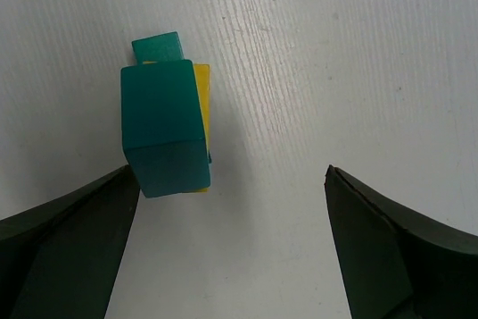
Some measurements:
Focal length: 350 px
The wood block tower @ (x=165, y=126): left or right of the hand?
Left
